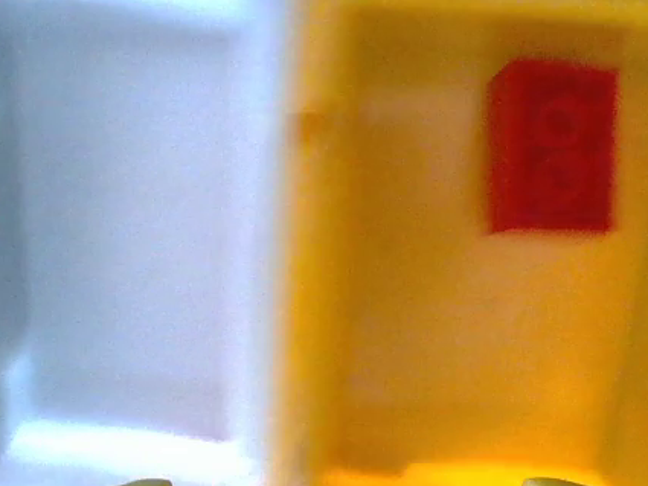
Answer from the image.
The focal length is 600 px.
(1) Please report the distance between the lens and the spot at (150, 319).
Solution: Somewhere near 25.0 centimeters.
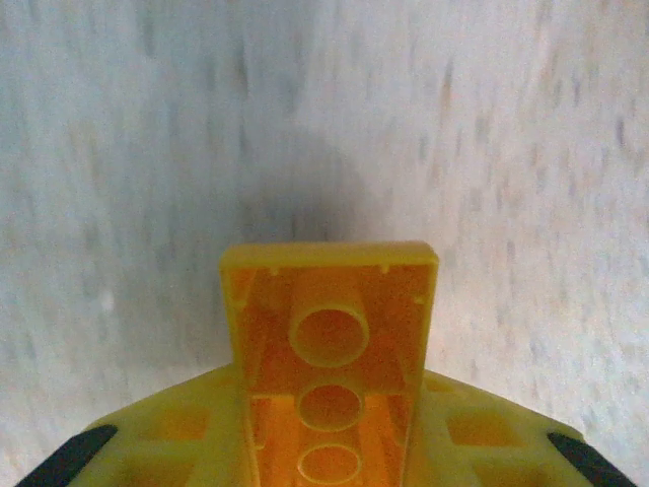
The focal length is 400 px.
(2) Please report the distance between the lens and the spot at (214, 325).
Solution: Somewhere near 9.2 centimeters.
